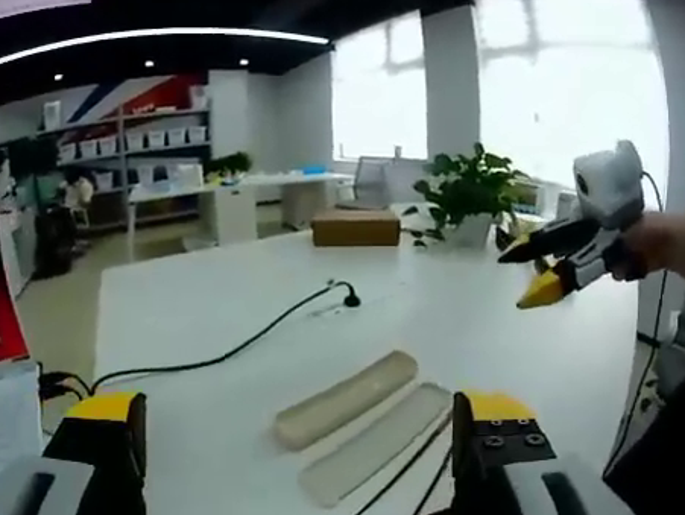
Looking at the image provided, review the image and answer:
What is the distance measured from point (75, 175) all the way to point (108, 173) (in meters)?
0.643

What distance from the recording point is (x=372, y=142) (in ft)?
12.451

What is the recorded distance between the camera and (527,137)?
2.184 metres

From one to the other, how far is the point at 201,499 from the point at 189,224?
180.44 inches

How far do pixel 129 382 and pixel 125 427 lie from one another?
0.459 meters

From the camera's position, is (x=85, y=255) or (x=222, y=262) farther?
(x=85, y=255)

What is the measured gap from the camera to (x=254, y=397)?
0.423 meters

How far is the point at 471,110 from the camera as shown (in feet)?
8.160

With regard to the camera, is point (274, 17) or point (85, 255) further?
point (274, 17)

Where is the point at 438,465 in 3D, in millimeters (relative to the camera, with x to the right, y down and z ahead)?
(120, 247, 313)

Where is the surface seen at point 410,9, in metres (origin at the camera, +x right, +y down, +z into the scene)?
(0.817, -2.643, 2.653)

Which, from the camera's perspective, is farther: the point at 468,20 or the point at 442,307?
the point at 468,20

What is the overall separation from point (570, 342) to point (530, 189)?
5.370 ft

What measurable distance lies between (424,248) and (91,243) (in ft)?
14.963

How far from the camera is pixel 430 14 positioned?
2.464 meters

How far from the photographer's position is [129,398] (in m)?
0.086

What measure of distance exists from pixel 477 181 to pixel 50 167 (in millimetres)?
4117

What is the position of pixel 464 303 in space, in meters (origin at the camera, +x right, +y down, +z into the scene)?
(0.286, 0.107, 0.711)

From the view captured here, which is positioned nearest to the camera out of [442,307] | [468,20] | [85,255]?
[442,307]

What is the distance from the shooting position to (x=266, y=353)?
0.529 meters

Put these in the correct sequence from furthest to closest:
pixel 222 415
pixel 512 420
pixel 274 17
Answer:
pixel 274 17 → pixel 222 415 → pixel 512 420

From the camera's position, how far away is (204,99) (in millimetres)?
4704

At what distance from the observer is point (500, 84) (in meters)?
2.227
